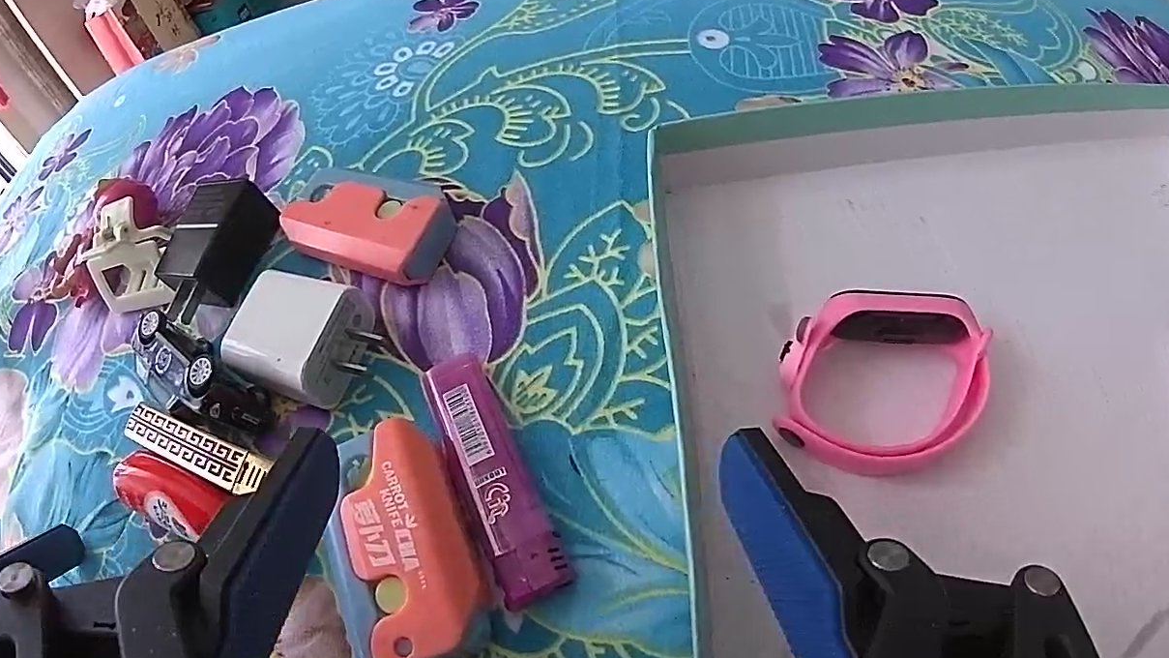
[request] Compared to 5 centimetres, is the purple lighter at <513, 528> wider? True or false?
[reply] false
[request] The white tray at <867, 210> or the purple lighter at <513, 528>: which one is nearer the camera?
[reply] the purple lighter
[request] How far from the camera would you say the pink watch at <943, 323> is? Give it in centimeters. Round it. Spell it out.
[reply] fourteen centimetres
